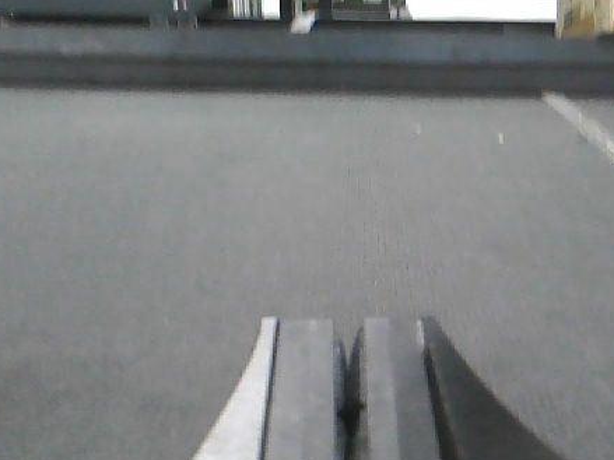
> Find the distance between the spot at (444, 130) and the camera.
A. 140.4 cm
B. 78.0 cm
B
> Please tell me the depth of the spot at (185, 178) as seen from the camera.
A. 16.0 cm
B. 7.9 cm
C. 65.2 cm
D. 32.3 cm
C
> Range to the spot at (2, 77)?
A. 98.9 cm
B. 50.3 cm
A
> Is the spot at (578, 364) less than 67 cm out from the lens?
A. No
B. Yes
B
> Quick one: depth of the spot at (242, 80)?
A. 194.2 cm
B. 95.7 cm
B
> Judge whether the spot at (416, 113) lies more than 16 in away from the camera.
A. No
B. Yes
B
